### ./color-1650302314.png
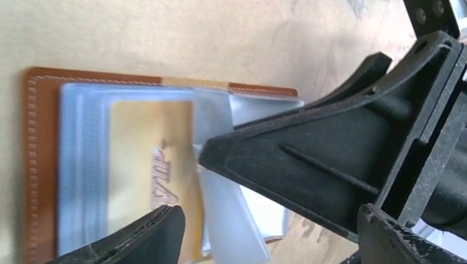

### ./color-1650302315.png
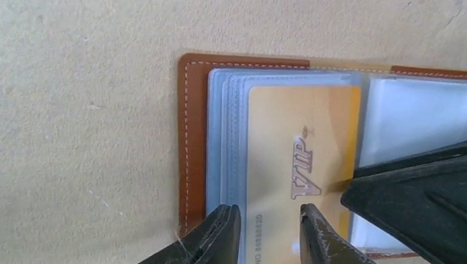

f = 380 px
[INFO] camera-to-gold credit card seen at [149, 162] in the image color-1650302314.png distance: 17.9 cm.
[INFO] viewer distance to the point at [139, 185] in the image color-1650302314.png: 17.7 cm.
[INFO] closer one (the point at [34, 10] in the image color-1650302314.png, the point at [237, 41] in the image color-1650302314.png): The point at [34, 10] in the image color-1650302314.png.
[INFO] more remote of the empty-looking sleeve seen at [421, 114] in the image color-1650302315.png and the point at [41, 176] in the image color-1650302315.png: The empty-looking sleeve seen at [421, 114] in the image color-1650302315.png.
